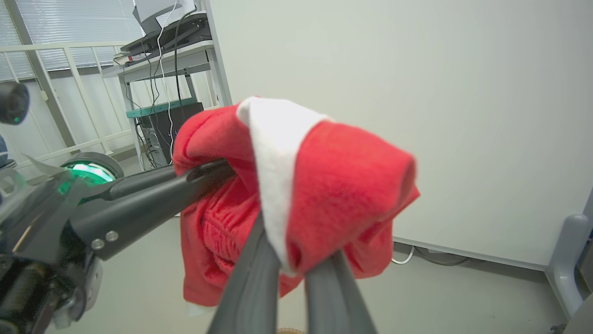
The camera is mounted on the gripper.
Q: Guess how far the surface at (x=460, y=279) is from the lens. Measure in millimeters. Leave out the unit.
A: 646
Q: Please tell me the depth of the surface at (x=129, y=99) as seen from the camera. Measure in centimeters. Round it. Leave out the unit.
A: 170
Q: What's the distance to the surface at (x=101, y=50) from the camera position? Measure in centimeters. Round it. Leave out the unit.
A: 215
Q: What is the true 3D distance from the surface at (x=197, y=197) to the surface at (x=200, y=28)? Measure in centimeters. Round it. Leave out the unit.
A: 105
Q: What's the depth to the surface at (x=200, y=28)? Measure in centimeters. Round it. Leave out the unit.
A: 92
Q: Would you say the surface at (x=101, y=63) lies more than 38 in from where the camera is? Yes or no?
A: Yes
